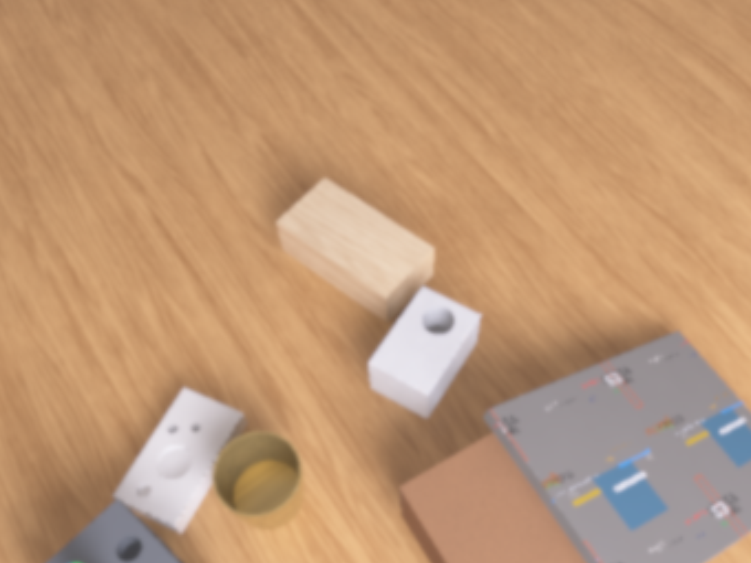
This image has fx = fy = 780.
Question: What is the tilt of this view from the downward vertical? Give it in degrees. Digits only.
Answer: 34

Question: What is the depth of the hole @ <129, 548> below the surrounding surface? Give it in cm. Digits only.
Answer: 1.1

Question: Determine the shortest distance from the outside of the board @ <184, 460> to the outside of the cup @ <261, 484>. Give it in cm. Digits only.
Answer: 1.4

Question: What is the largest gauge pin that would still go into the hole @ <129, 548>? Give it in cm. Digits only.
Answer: 1.4

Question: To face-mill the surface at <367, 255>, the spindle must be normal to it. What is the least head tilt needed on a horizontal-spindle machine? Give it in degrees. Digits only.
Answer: 90

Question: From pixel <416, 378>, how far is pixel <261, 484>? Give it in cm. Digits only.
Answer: 11.6

